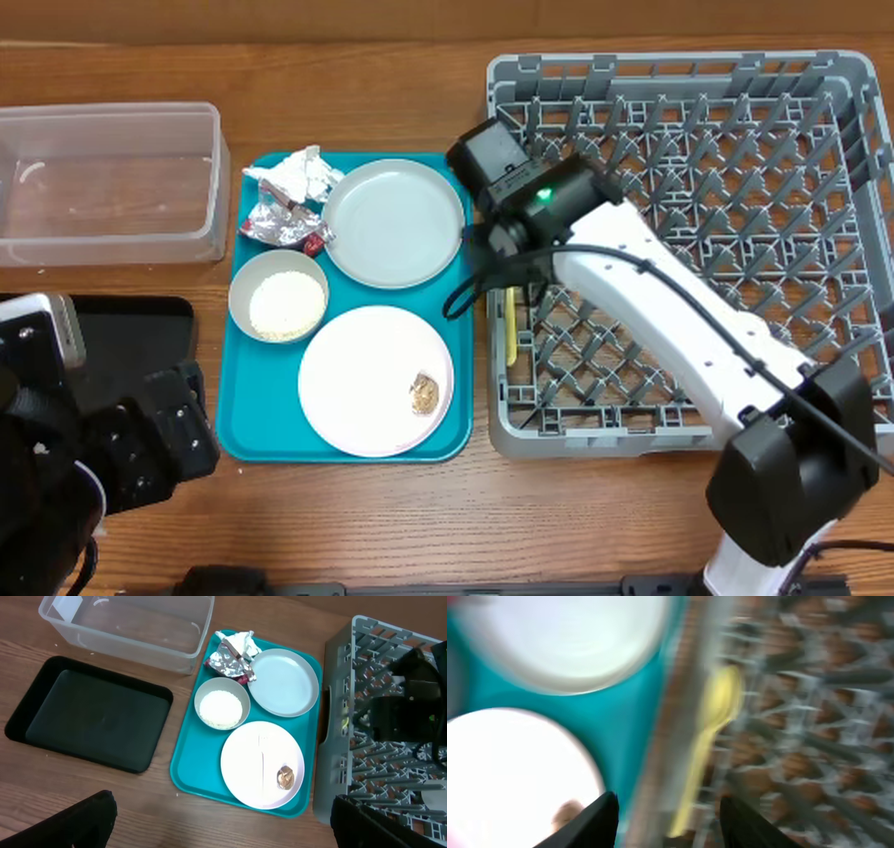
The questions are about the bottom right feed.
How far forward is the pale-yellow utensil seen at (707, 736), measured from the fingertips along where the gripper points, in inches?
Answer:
3.7 in more.
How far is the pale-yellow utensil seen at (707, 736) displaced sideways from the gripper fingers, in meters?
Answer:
For the pale-yellow utensil seen at (707, 736): 0.031 m right.
